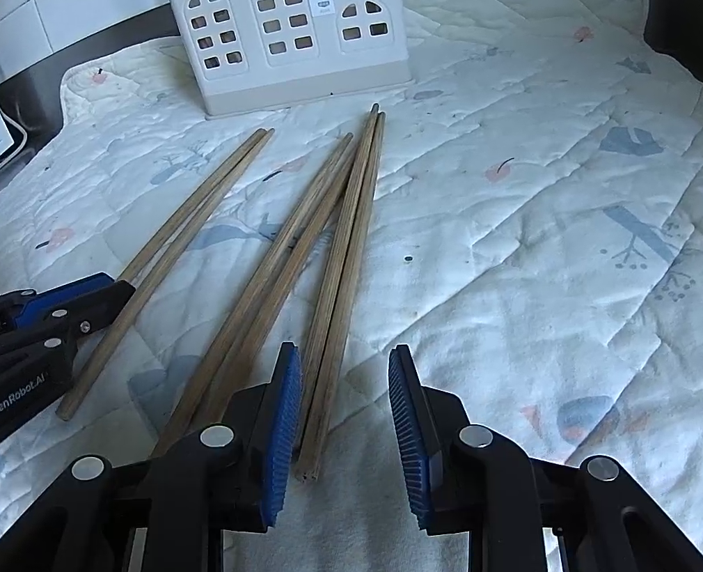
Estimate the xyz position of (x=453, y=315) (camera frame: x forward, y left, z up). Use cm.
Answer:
(15.7, -3.8, -1.1)

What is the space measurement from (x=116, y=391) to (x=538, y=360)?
16.5cm

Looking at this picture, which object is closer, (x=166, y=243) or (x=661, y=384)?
(x=661, y=384)

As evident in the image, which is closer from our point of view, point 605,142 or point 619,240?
point 619,240

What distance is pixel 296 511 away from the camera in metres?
0.11

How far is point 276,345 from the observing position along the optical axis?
0.531ft

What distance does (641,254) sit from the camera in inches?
6.15

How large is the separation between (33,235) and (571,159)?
0.39 metres

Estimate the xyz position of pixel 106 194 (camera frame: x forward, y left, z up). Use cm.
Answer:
(29.1, 19.2, 6.8)

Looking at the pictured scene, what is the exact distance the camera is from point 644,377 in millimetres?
120

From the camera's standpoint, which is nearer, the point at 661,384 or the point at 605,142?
the point at 661,384

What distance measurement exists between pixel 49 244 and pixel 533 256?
30.8 cm

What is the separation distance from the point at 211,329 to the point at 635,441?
0.542 ft

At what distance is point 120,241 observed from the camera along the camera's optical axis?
23.9cm

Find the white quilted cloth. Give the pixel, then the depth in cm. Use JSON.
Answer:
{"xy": [620, 263], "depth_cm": 15.6}

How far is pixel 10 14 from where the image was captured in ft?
1.37

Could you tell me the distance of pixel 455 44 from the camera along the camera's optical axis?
1.291ft

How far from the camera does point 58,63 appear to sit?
0.48 m
